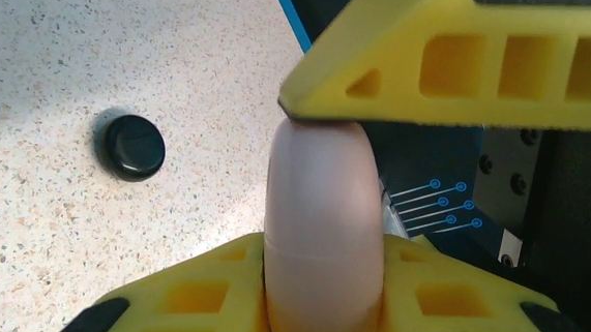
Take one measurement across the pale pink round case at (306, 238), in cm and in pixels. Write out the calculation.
Physical span ≈ 1.9 cm
Endpoints: (264, 238), (383, 238)
Span in the image = 383 - 264 = 119 px
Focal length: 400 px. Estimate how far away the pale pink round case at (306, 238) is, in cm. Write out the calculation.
Distance = focal length · physical span / span in the image = 400 · 1.9 / 119 = 6.4 cm
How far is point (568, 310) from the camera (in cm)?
10.7
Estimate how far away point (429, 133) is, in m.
0.68
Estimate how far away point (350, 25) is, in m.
0.08
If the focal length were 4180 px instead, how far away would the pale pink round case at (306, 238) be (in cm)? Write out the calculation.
Distance = focal length · physical span / span in the image = 4180 · 1.9 / 119 = 66.7 cm
